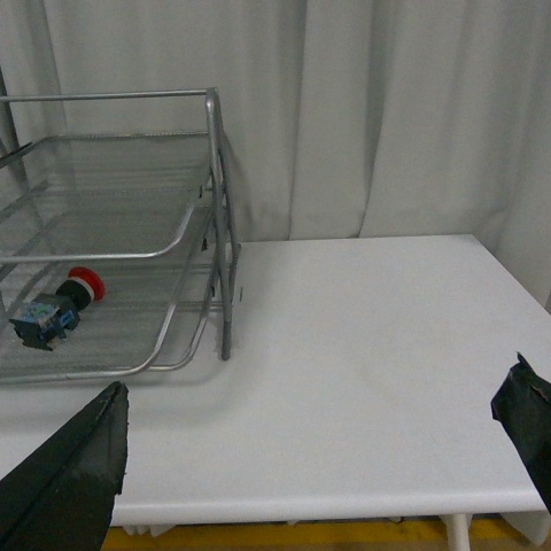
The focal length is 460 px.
Relative to the gripper, the rack seen at (219, 206) is on the left.
In the pointing direction, the distance still to close between the jaws and the rack seen at (219, 206) is 0.388 m.
